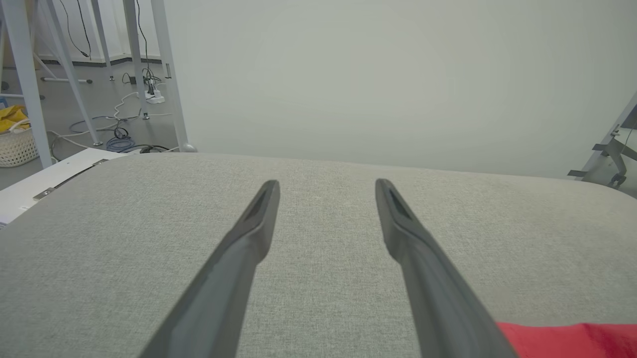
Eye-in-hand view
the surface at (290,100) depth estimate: 61cm
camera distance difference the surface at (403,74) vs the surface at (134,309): 38cm
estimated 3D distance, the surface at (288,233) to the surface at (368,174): 19cm
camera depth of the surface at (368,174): 41cm
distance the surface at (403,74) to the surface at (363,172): 30cm
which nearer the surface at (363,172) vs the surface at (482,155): The surface at (363,172)
